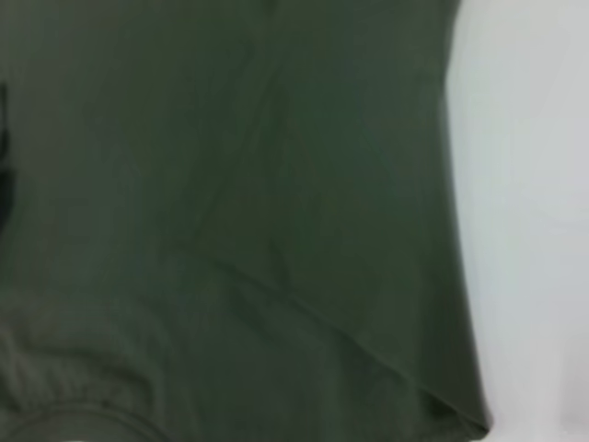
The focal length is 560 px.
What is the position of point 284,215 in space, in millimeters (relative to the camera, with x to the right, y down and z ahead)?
(-8, -4, 310)

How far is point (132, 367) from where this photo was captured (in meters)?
0.35

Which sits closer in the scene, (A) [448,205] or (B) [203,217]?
(A) [448,205]

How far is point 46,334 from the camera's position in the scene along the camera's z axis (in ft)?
1.30

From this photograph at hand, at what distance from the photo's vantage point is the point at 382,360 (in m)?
0.27

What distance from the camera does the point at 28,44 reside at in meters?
0.47

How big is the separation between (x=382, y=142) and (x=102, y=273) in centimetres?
21.1

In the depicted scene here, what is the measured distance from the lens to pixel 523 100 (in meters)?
0.26

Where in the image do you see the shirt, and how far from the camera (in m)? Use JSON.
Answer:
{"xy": [230, 230], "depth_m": 0.328}

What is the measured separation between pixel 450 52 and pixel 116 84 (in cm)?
24.3

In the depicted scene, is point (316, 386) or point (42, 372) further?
point (42, 372)

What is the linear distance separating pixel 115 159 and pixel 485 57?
0.25 metres

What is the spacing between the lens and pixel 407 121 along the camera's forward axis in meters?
0.28

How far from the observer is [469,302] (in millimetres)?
258

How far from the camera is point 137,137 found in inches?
15.16

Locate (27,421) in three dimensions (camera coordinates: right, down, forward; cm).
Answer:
(-18.9, 13.8, 39.0)

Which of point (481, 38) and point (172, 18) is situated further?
point (172, 18)

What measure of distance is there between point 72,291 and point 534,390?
0.30 m
